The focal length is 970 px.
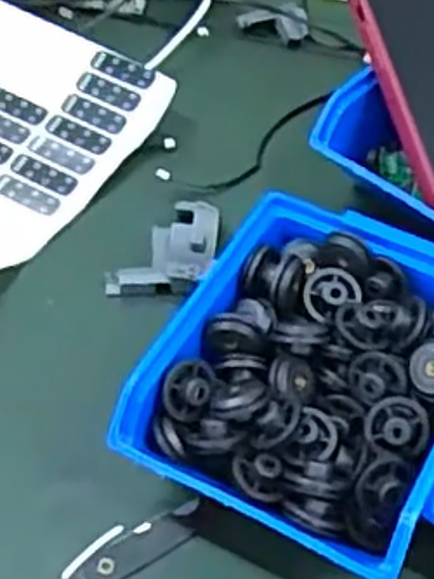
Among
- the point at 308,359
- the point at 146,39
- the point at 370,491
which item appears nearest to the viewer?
the point at 370,491

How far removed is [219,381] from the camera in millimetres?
378

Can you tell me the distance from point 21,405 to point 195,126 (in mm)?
193

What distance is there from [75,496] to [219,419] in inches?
3.25

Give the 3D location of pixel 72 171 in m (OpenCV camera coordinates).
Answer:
(-0.076, -0.063, 0.519)

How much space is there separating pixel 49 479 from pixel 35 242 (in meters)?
0.125

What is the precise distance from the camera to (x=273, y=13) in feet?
1.974

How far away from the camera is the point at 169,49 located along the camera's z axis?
0.569m

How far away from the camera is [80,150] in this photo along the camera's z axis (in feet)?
1.725

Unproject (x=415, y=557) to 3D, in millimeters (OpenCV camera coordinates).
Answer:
(76, 102, 367)

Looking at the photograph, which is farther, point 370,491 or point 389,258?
point 389,258

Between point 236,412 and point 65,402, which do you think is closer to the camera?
point 236,412

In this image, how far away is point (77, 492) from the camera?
41.2 centimetres

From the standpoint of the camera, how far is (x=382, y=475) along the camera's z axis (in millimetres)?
350

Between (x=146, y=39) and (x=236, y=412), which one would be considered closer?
(x=236, y=412)

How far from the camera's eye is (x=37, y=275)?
476mm

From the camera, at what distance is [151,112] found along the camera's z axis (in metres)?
0.533

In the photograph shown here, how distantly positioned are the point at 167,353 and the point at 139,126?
0.645 ft

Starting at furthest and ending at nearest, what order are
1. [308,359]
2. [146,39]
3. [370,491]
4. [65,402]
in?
[146,39]
[65,402]
[308,359]
[370,491]

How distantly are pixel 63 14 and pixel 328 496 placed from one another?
38.6 cm

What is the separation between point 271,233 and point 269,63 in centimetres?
20.6

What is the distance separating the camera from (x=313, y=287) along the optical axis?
1.301 ft

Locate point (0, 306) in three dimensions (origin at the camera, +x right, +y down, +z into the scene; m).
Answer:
(-0.101, 0.008, 0.467)
